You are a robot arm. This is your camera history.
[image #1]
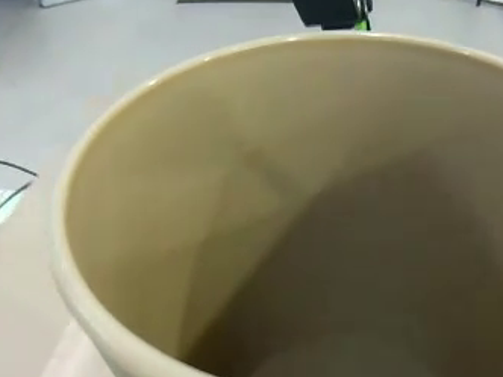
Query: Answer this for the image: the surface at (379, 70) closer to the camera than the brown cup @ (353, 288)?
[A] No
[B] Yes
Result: [B]
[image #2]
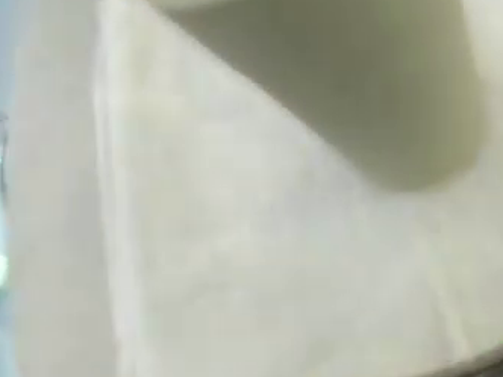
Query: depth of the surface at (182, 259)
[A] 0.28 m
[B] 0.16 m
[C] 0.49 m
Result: [A]
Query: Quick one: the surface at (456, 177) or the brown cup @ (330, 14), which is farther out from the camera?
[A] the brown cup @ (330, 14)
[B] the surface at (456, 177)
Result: [B]
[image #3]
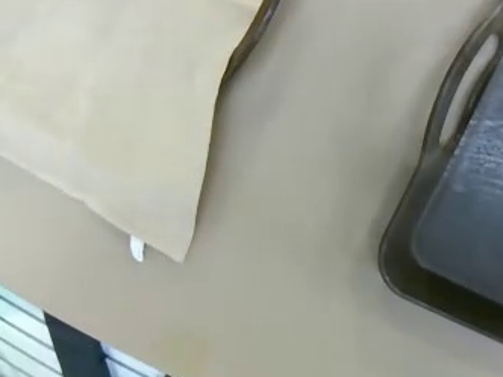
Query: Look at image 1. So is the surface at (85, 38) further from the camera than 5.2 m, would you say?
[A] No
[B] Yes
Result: [A]
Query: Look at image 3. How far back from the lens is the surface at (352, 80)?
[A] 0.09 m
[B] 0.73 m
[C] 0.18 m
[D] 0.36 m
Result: [D]
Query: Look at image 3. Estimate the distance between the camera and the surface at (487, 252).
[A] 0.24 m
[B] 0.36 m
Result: [B]
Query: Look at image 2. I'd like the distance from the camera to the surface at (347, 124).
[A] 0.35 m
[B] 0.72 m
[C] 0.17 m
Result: [C]
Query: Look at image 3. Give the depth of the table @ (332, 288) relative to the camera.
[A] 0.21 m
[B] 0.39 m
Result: [B]
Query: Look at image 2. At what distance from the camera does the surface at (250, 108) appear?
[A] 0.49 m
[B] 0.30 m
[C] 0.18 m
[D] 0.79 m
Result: [B]
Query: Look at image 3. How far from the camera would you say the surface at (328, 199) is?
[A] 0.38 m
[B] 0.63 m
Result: [A]
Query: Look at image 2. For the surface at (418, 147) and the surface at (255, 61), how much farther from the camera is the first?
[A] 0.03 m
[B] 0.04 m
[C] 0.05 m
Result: [C]
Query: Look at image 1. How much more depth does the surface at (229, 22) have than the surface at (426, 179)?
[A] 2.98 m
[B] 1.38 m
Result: [A]
